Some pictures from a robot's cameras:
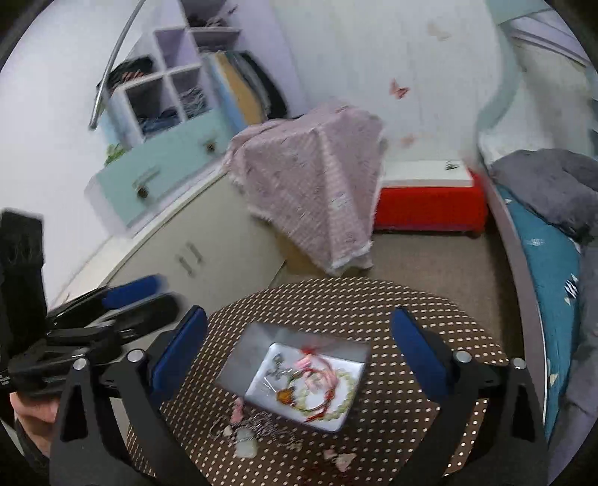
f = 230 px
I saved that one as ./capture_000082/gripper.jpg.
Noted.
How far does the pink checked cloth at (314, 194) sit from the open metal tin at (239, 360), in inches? About 31.6 in
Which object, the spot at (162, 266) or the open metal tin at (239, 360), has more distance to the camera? The spot at (162, 266)
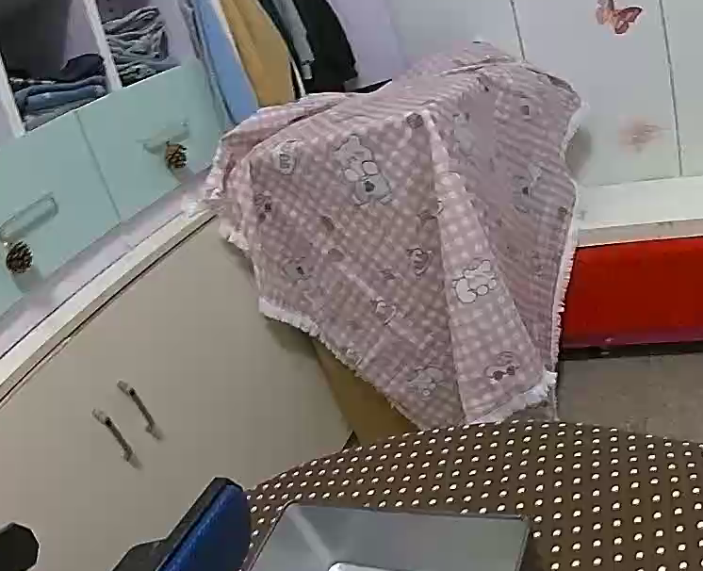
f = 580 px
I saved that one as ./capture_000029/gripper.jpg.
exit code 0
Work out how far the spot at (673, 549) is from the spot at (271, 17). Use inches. About 54.4 in
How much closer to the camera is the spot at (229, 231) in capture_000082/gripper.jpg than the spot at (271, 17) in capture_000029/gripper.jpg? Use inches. 11.4 in
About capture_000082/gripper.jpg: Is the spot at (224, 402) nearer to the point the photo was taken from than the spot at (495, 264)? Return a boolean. True
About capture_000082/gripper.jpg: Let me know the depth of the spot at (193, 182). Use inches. About 36.9 in
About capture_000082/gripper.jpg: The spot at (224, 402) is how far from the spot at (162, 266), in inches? About 25.2 in
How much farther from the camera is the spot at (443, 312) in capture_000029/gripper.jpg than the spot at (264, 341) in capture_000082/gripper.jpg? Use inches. 30.5 in
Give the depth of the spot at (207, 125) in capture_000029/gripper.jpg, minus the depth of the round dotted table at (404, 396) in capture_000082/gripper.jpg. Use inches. 41.0 in
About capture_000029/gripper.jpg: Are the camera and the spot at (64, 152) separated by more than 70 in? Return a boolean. False
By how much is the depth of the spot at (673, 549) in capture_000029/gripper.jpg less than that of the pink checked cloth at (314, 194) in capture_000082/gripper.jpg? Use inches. 27.5 in
